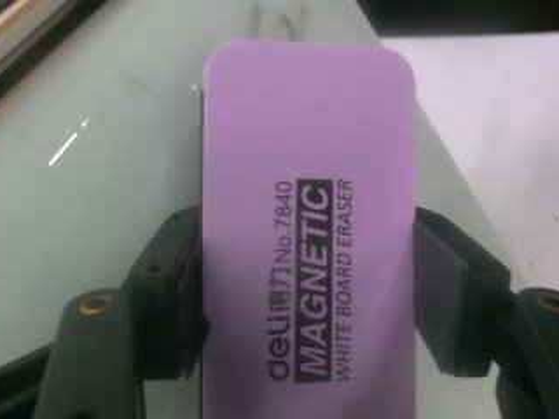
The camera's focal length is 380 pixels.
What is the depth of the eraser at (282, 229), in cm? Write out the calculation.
Physical size ≈ 4.9 cm
Edges: (203, 229), (411, 229)
Size in the image = 411 − 203 = 208 px
Depth = focal length × physical size / size in the image = 380 × 4.9 / 208 = 9.0 cm
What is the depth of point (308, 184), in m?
0.089
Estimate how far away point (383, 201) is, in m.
0.090
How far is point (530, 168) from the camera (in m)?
0.331
